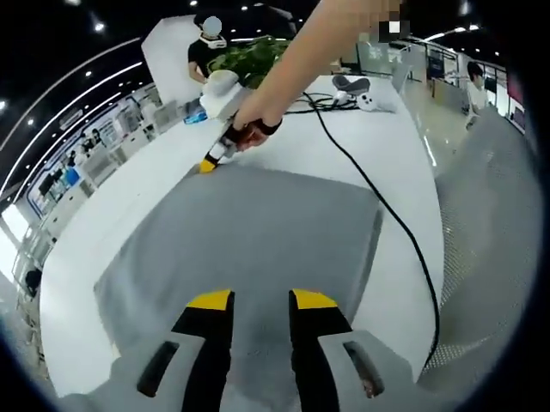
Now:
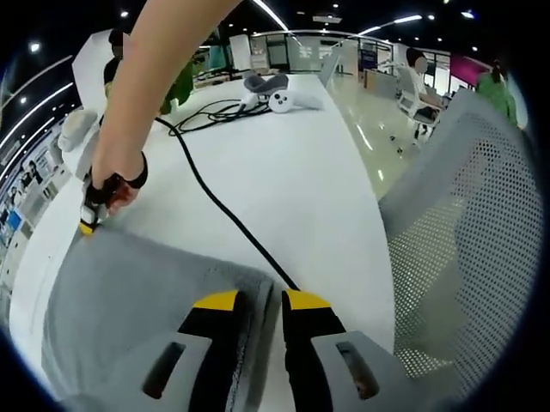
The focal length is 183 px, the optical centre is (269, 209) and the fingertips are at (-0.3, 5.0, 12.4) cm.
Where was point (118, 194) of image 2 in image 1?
[249, 137]
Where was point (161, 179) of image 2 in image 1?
[278, 143]
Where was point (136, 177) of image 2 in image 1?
[274, 125]
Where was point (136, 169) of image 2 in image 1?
[277, 119]
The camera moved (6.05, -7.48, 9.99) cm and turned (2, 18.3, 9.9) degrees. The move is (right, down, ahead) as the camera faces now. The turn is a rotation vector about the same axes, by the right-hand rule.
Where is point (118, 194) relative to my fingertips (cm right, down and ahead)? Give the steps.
Match in image 1: (249, 137)
Lens distortion: too large to triangulate
Depth by eye ≈ 18.3 cm
Right of the camera ≈ -20.5 cm
Down from the camera ≈ -2.0 cm
From the fingertips = (right, down, depth) - fingertips = (-20.5, -2.0, 18.3) - (-0.3, 5.0, 12.4) = (-20.2, -7.0, 5.9) cm
Between the fingers? no
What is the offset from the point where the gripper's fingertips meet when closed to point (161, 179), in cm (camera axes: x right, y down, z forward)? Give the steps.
Match in image 1: (278, 143)
Lens distortion: too large to triangulate
Depth by eye ≈ 26.6 cm
Right of the camera ≈ -18.3 cm
Down from the camera ≈ -4.9 cm
From the fingertips = (right, down, depth) - fingertips = (-18.3, -4.9, 26.6) - (-0.3, 5.0, 12.4) = (-18.0, -9.9, 14.2) cm
Between the fingers? no
